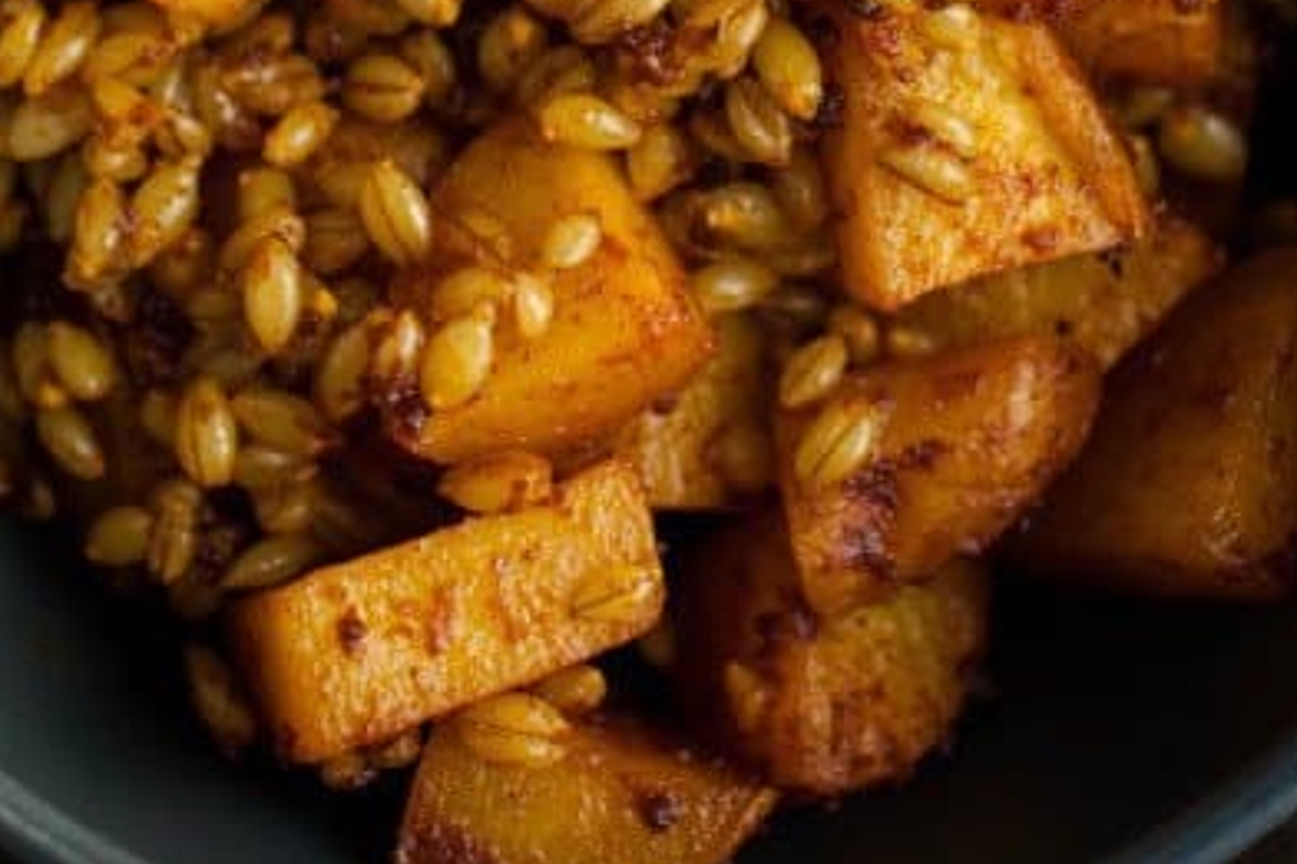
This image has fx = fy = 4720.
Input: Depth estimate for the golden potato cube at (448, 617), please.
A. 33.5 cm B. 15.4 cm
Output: A
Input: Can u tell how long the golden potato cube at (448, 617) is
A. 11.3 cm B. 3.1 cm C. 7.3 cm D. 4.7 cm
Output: B
